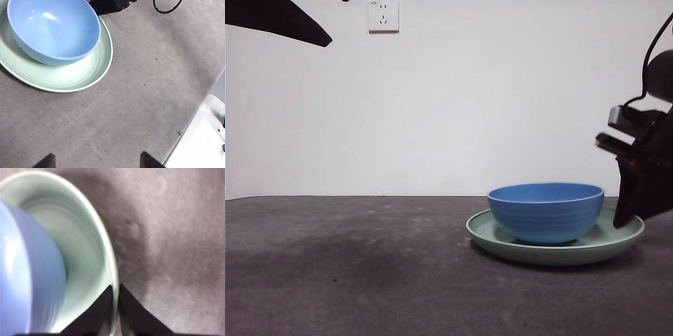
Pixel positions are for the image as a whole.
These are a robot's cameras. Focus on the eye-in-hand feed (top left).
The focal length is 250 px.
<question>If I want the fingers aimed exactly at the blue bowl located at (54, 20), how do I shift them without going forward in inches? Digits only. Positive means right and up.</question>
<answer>[-3.1, 1.9]</answer>
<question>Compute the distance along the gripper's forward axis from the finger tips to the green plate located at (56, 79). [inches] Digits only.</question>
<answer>10.5</answer>
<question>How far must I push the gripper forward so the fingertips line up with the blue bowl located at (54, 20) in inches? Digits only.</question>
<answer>14.0</answer>
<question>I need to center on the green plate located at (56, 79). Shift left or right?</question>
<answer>left</answer>
